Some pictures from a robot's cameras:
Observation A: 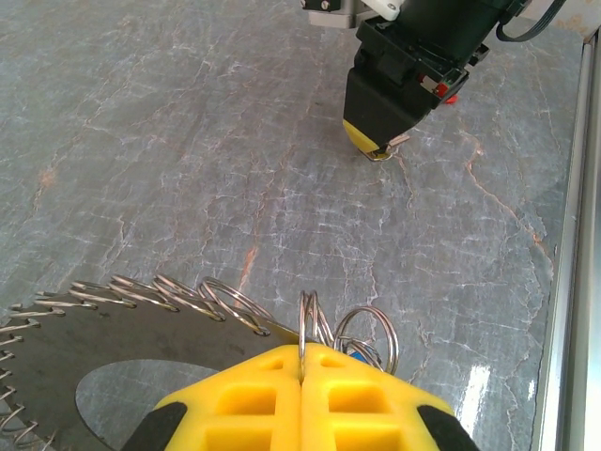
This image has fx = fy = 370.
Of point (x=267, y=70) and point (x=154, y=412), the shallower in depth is point (x=154, y=412).
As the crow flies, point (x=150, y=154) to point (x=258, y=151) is 88 millimeters.
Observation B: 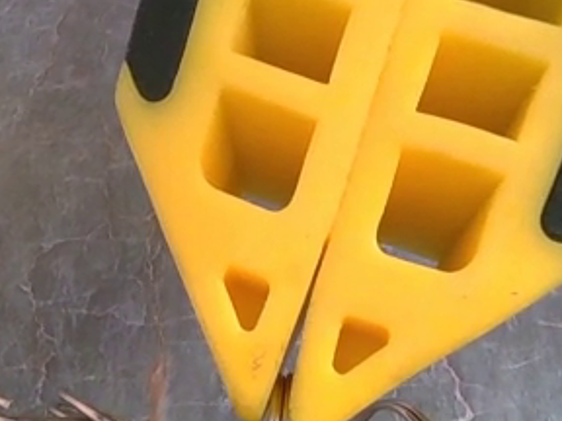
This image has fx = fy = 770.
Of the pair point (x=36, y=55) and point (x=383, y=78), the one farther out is point (x=36, y=55).
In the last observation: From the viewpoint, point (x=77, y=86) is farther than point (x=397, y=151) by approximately 202 millimeters.
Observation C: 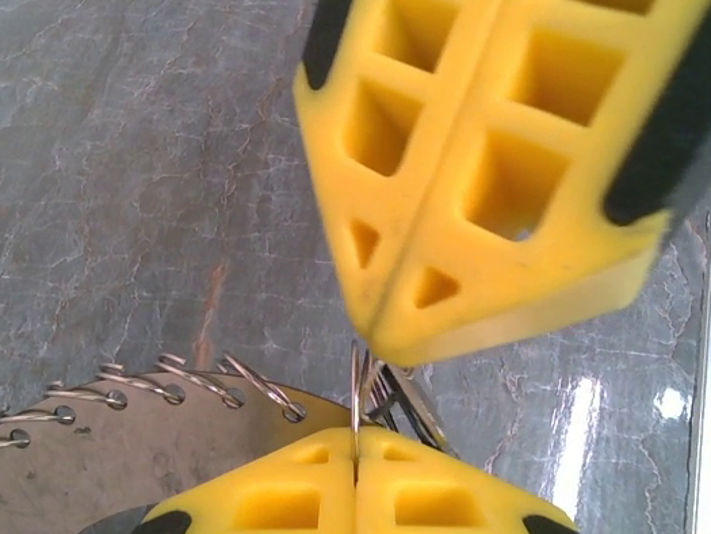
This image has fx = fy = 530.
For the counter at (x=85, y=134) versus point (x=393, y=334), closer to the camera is point (x=393, y=334).
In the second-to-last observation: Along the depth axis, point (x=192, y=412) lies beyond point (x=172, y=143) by 132 millimeters.
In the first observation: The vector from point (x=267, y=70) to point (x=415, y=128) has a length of 163 millimeters.
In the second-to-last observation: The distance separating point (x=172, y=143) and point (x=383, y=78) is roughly 22 millimeters.
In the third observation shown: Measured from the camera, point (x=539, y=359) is 209 millimeters away.
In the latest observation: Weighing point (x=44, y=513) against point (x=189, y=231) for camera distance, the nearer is point (x=44, y=513).
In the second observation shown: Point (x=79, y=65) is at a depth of 284 millimeters.
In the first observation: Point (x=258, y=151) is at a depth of 311 millimeters.
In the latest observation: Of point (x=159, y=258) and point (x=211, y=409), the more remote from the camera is point (x=159, y=258).
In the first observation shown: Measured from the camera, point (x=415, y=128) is 347 millimeters away.
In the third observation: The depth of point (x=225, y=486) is 71 millimeters.
